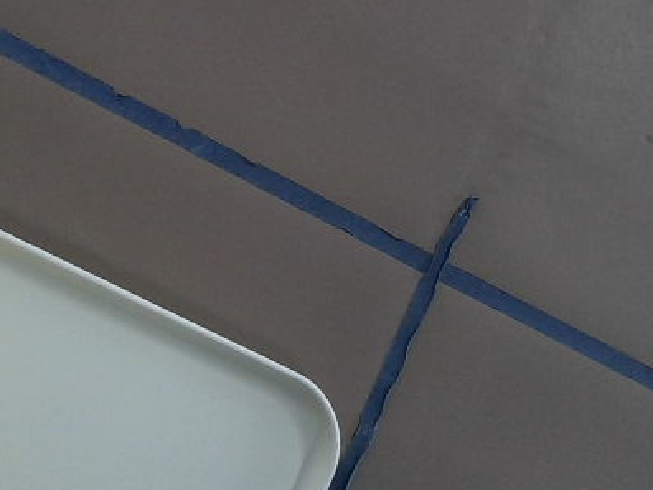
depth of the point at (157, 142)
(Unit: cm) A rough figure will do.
Maybe 33 cm.
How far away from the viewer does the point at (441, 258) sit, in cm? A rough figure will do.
37 cm from the camera.
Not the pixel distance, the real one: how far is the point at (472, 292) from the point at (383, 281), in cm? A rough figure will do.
That's roughly 5 cm.
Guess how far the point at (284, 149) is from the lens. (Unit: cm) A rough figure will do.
The camera is 35 cm from the point at (284, 149).
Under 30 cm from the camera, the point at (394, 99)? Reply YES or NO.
NO
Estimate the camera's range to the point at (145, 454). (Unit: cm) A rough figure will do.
About 32 cm.
